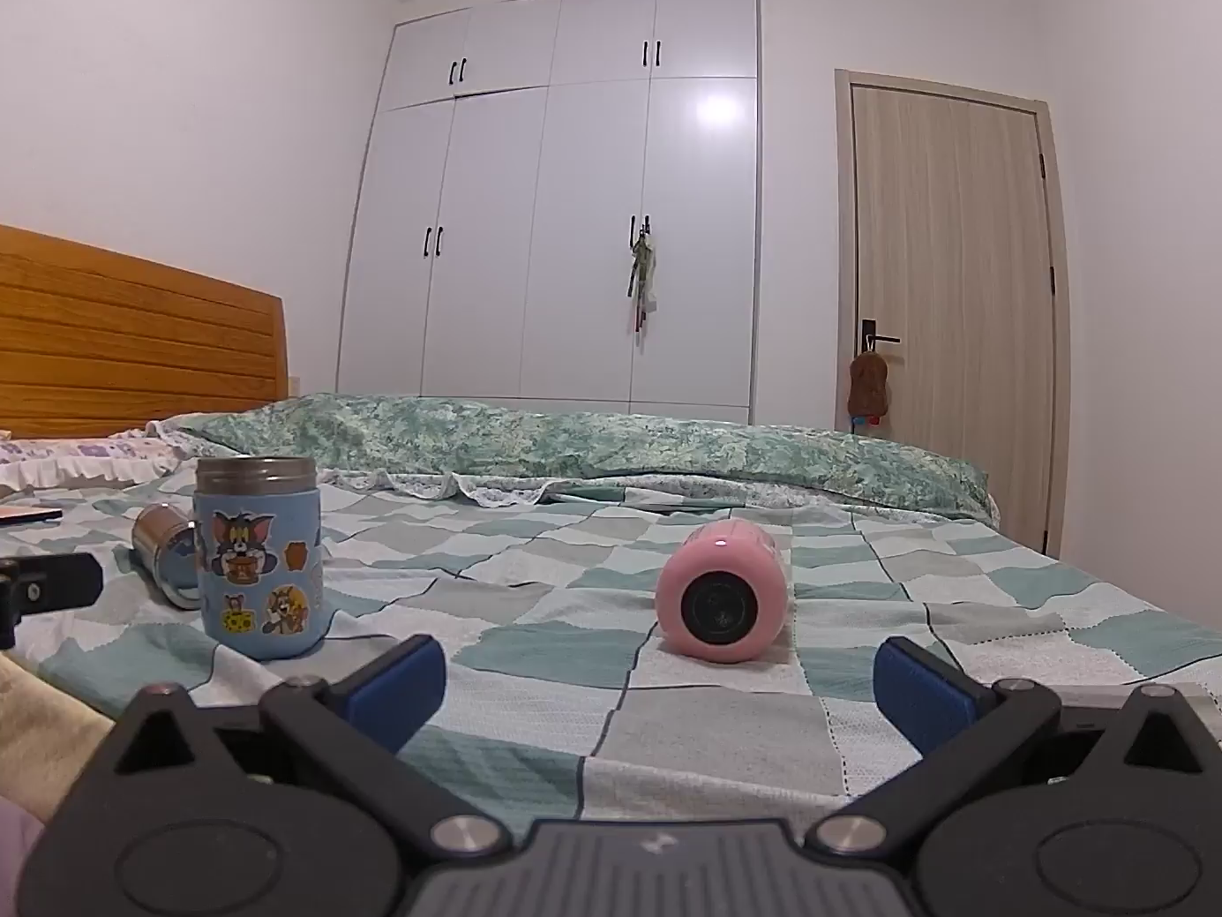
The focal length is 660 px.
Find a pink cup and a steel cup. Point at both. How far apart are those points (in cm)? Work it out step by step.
Pink cup: pixel (723, 591), depth ~ 39.2 cm
Steel cup: pixel (164, 556), depth ~ 37.3 cm
Gap across the image ~ 39.8 cm
Depth gap = 39.2 - 37.3 = 1.9 cm
Total distance = sqrt(gap across the image**2 + depth gap**2) = sqrt(39.8**2 + 1.9**2) = 39.8 cm
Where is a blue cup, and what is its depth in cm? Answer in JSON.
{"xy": [259, 560], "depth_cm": 31.6}
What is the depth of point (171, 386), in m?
1.546
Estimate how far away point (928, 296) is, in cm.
225.5
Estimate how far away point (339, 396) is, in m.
1.479
